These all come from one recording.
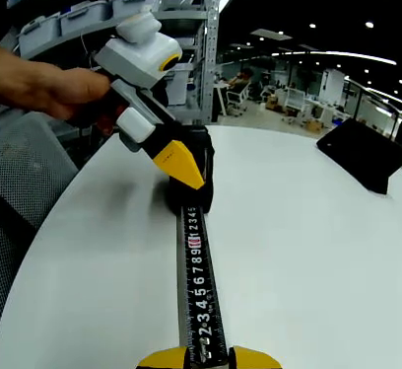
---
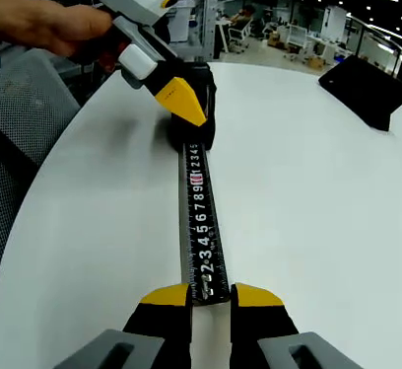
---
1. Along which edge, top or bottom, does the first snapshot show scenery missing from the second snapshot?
Top
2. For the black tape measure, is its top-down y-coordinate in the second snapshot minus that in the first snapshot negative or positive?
Negative
